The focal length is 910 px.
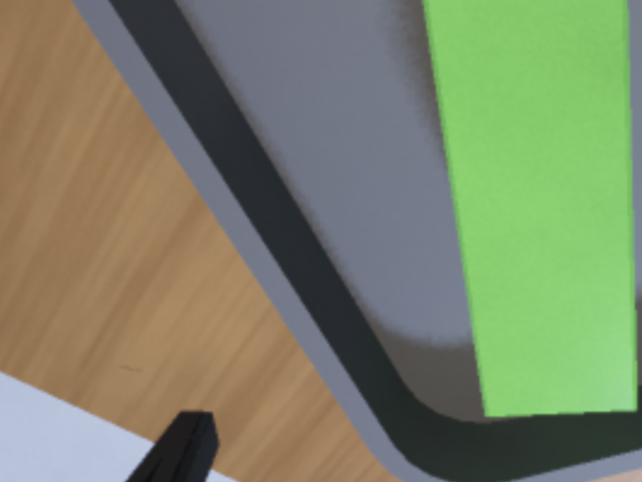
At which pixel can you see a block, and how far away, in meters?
[539, 146], 0.139 meters

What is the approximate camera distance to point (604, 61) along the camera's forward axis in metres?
0.129

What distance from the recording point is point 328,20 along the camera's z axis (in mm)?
182

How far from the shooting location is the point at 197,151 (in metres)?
0.180

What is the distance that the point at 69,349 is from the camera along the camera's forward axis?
0.820ft

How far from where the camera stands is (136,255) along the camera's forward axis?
228mm
